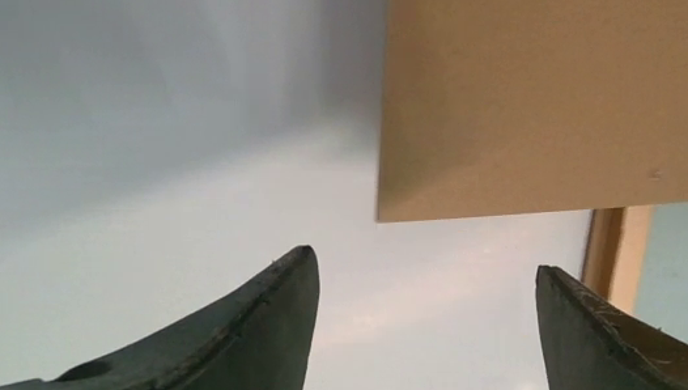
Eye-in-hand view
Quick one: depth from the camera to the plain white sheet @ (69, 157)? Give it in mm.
184
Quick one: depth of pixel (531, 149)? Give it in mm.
198
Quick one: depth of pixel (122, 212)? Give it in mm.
191
